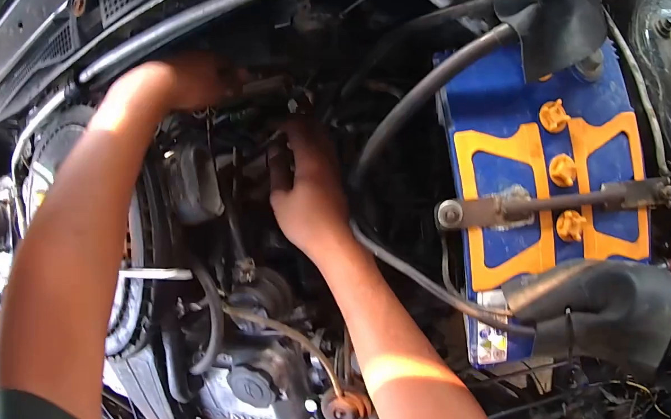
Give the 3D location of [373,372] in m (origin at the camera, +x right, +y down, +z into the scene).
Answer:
(0.034, 0.146, 0.285)

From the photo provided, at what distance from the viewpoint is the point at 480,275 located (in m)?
0.238

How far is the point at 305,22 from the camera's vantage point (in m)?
0.353

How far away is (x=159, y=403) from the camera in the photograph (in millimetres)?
345

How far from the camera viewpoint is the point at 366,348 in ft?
0.971

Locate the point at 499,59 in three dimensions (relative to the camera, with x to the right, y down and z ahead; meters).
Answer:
(0.127, -0.115, 0.227)

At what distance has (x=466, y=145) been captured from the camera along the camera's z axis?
237 millimetres

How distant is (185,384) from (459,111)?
0.387 metres

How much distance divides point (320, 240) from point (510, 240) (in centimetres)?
17.0

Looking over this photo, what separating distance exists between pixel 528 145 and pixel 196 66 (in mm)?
303

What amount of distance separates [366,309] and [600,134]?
0.248 metres

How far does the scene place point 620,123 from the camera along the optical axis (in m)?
0.197

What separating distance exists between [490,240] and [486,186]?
0.039 meters

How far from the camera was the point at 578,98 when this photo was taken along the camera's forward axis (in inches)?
8.27

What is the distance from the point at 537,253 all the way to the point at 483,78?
0.137m

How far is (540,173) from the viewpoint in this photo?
22.3 cm

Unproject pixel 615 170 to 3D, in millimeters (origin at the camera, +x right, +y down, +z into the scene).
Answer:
(218, -29, 202)

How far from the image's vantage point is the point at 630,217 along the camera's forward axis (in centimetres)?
19.8
